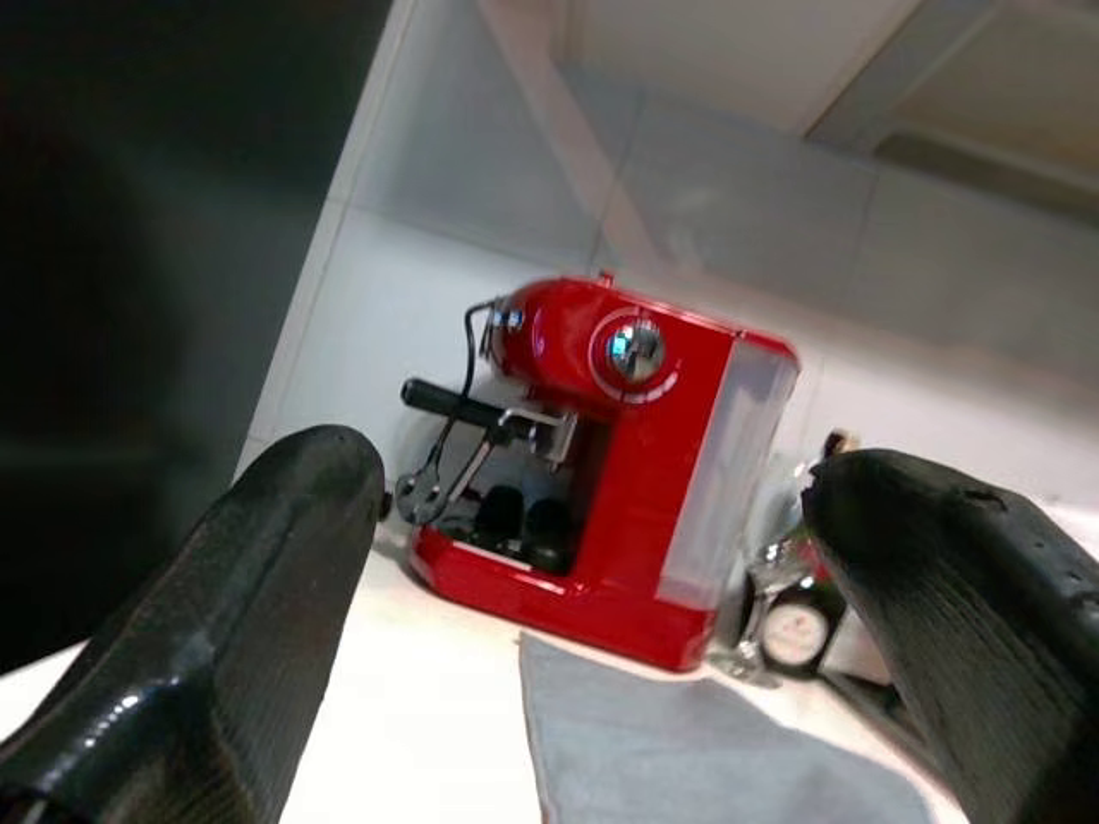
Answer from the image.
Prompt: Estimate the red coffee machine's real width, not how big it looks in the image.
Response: 12.6 inches

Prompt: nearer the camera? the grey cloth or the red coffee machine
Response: The grey cloth

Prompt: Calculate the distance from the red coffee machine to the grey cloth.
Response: 11.1 inches

